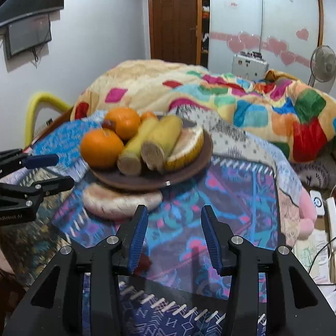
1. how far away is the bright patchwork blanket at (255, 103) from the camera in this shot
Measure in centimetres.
Around 48.6 cm.
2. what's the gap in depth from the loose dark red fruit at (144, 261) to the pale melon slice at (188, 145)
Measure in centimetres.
Around 7.7 cm.
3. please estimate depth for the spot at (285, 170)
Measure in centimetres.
Around 36.3 cm.
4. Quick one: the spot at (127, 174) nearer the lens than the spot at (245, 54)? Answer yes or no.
Yes.
